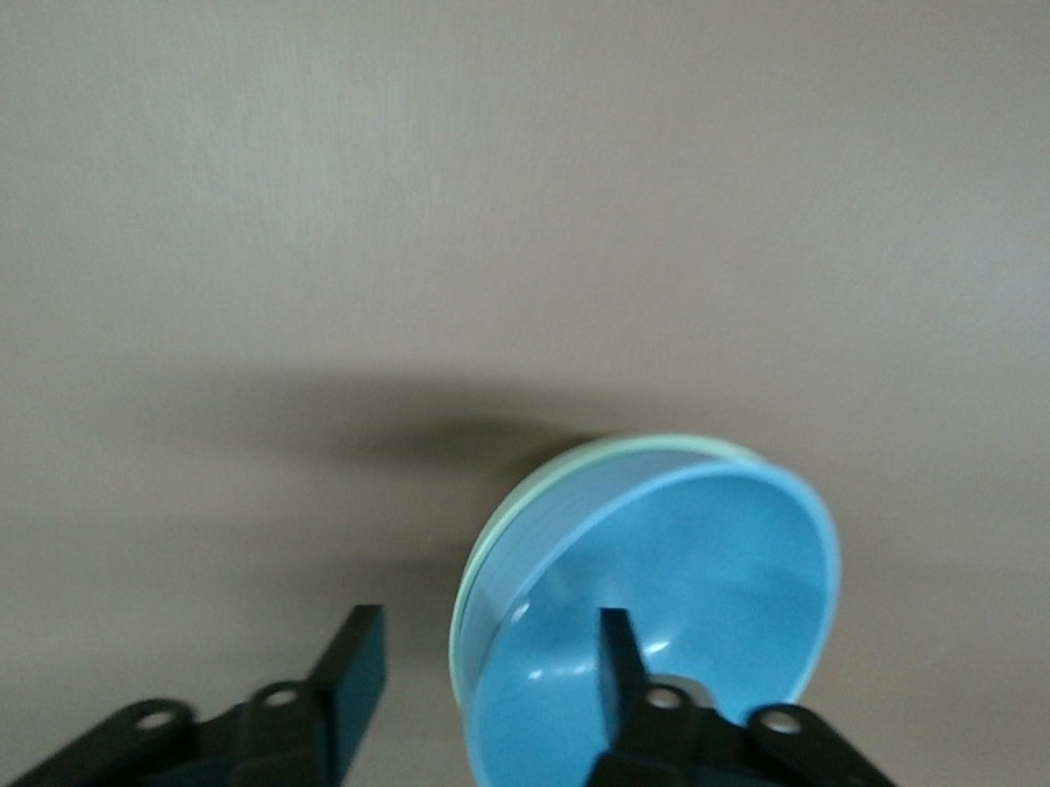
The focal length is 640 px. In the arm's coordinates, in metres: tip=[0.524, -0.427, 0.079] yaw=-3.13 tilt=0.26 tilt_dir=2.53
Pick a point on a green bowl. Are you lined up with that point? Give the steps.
Green bowl: pixel (514, 502)
Spot straight below the gripper: (481, 608)
Error right in the image ≈ 0.017 m
Error up in the image ≈ 0.016 m
Image right, in the arm's axes = (cos(yaw), sin(yaw)) = (cos(-3.13), sin(-3.13)) = (-1.000, -0.012)
Image up, in the arm's axes = (-sin(yaw), cos(yaw)) = (0.012, -1.000)
Move = error right × image right + error up × image up = 0.017 × (-1.000, -0.012) + 0.016 × (0.012, -1.000) = (-0.017, -0.016) m
Target = tip + move = (0.524, -0.427) + (-0.017, -0.016) = (0.507, -0.443) m
Length of the move = √((-0.017)² + (-0.016)²) = 0.023 m
Lined up (within 0.02 m)? 0.023 ≥ 0.02, so no
